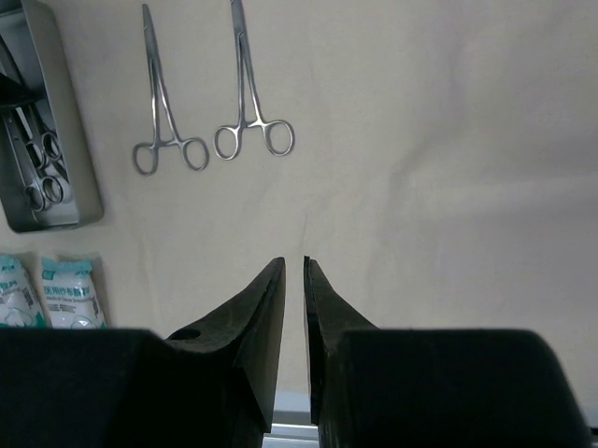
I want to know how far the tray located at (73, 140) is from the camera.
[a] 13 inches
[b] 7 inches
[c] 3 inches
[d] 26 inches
[a]
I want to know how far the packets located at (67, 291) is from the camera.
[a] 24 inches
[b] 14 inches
[b]
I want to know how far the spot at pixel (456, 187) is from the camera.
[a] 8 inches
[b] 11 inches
[b]
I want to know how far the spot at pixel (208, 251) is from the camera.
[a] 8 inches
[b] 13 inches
[b]
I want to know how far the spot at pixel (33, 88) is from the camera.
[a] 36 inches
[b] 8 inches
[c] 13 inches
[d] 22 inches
[c]
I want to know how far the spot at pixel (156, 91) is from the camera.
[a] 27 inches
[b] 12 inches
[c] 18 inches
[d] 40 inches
[b]
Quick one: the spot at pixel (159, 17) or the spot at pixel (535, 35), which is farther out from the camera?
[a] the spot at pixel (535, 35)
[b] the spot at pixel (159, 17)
[b]
